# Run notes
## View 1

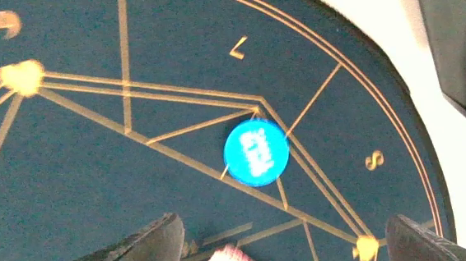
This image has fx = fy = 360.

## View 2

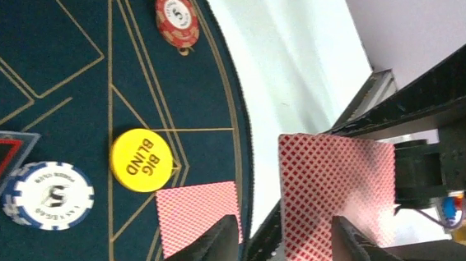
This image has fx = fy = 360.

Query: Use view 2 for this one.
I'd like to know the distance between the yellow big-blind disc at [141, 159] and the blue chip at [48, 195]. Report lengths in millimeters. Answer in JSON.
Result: {"answer_mm": 82}
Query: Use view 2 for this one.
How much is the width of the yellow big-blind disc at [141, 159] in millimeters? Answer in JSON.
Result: {"answer_mm": 50}
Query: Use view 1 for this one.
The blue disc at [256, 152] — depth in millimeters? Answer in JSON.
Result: {"answer_mm": 275}
